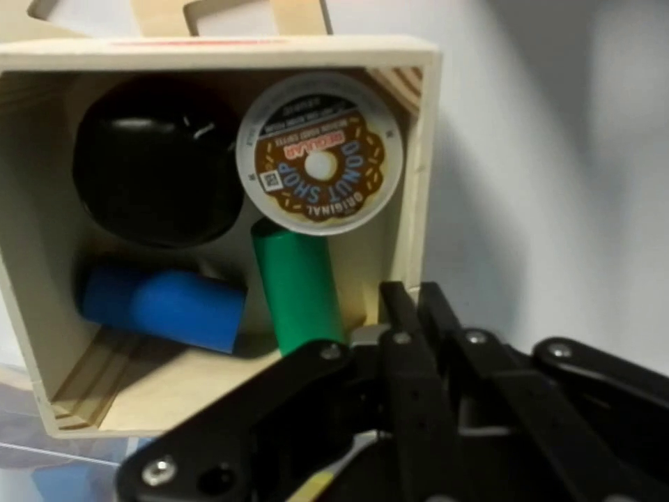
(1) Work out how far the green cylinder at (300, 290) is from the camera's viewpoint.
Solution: The distance between the lens and the green cylinder at (300, 290) is 19.5 centimeters.
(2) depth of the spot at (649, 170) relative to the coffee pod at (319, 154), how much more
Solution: From the camera, the spot at (649, 170) is more distant than the coffee pod at (319, 154) by 8.1 centimeters.
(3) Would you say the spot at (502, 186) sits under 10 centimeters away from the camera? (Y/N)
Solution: N
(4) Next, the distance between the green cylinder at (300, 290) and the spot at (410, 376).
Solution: A string stretched from the green cylinder at (300, 290) to the spot at (410, 376) would measure 9.7 centimeters.
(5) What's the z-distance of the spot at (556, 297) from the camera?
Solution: The distance between the lens and the spot at (556, 297) is 26.1 centimeters.
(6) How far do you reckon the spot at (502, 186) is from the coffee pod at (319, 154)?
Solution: The estimated distance from the coffee pod at (319, 154) to the spot at (502, 186) is 11.7 centimeters.
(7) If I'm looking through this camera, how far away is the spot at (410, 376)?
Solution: The z-distance from the camera to the spot at (410, 376) is 10.3 centimeters.
